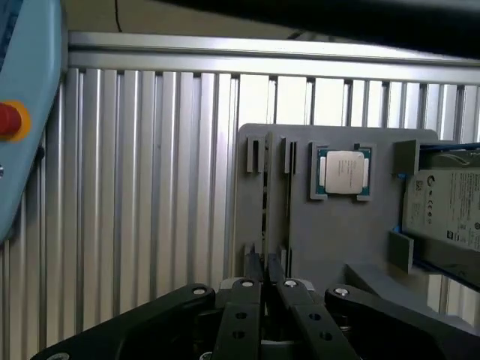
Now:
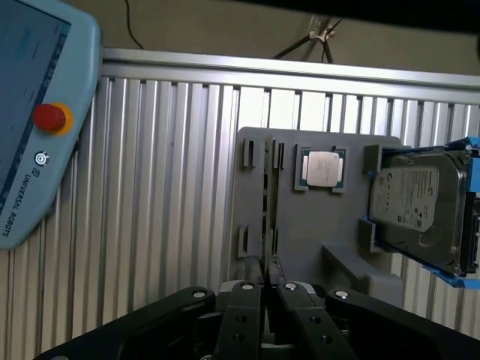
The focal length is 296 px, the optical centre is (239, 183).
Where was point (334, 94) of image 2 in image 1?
[354, 80]
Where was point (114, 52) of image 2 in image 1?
[82, 37]
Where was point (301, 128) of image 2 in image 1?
[316, 123]
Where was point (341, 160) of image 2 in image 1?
[367, 160]
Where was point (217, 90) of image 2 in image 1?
[212, 79]
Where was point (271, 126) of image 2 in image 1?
[278, 121]
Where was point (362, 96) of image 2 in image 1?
[389, 81]
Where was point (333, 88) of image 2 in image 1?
[352, 72]
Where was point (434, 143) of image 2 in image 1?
[478, 136]
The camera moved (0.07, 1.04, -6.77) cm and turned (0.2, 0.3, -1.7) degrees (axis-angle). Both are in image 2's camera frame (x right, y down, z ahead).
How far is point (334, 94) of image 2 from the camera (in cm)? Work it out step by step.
Match in image 1: (354, 80)
Lens distortion: small
Without the rotation = (354, 80) rotated by (-0.2, -0.3, 1.7) degrees = (355, 85)
Parallax in x = 355 - 334 = 21 px
Pixels from centre = 355 - 239 = 116 px
Depth = (focal length * move right - pixels from centre * move ahead) / parallax = (296 * 0.07 - 116 * (-6.77)) / 21 = (20.72 - (-785.32)) / 21 = 806.04 / 21 = 38.4 cm
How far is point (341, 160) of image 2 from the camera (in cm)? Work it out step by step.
Match in image 1: (367, 160)
Lens distortion: small
Without the rotation = (367, 160) rotated by (-0.2, -0.3, 1.7) degrees = (366, 165)
Parallax in x = 366 - 341 = 25 px
Pixels from centre = 366 - 239 = 127 px
Depth = (focal length * move right - pixels from centre * move ahead) / parallax = (296 * 0.07 - 127 * (-6.77)) / 25 = (20.72 - (-859.79)) / 25 = 880.51 / 25 = 35.2 cm
